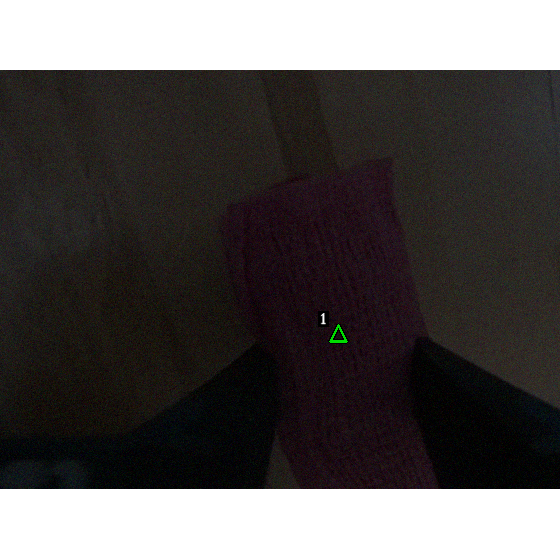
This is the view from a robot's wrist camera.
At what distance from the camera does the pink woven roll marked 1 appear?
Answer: I'd say 8.9 cm.
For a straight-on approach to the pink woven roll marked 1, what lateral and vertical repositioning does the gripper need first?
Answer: Move 0.4 cm to the left and 1.5 cm up to align with the pink woven roll marked 1.
